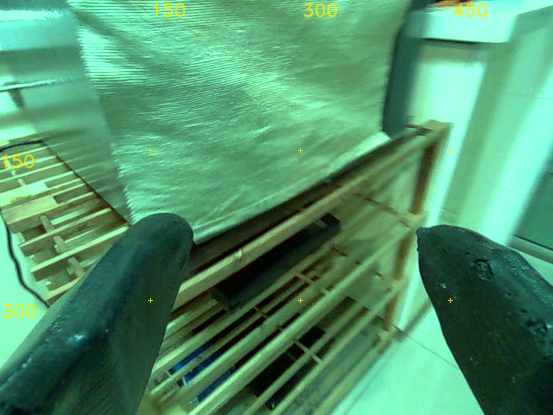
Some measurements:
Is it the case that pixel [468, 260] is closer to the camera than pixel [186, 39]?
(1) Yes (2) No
1
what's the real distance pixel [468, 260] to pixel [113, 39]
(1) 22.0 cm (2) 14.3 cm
1
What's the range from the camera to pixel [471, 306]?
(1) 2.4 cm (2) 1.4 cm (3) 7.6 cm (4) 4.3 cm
3
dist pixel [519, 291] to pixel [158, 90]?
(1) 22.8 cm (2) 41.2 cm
1
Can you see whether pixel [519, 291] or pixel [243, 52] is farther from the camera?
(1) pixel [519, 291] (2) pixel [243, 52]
2
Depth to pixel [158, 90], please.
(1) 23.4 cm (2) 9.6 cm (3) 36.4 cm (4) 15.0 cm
1
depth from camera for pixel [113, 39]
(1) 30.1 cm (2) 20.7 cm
2
